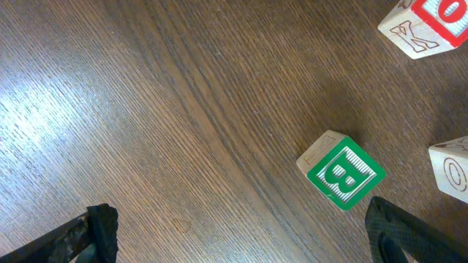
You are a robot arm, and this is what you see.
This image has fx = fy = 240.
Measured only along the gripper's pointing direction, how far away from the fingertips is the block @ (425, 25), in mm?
52 millimeters
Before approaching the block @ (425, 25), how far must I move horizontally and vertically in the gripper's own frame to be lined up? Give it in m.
Right: 0.091 meters; up: 0.069 meters
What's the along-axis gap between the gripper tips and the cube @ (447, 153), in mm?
42 millimeters
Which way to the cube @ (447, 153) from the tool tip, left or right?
Right
